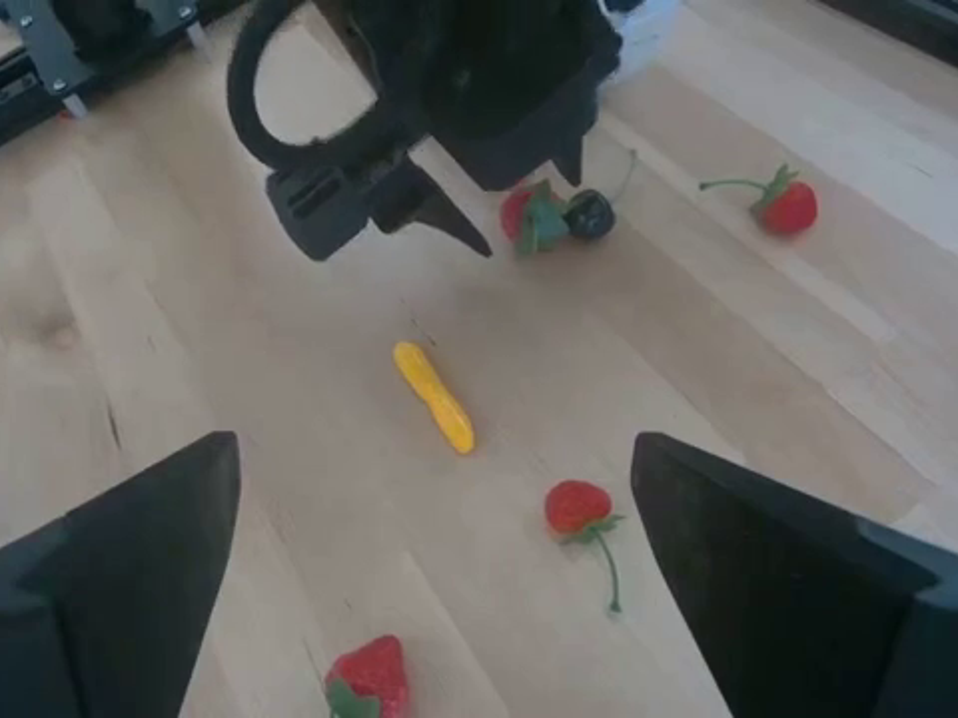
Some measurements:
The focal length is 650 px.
**In the wrist camera image, what side-to-side and up-down translation aligns the tool tip with the red strawberry near (783, 210)? Reply in plain English.**
Approximately 180 mm right and 13 mm up.

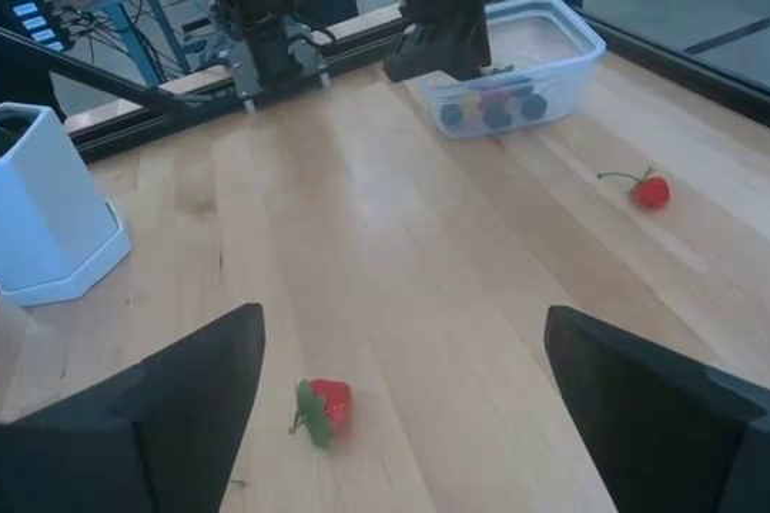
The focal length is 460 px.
**In the wrist camera image, what side-to-side and up-down translation aligns the tool tip with the strawberry near (321, 394)? Reply in plain English.**
Approximately 38 mm left and 118 mm down.

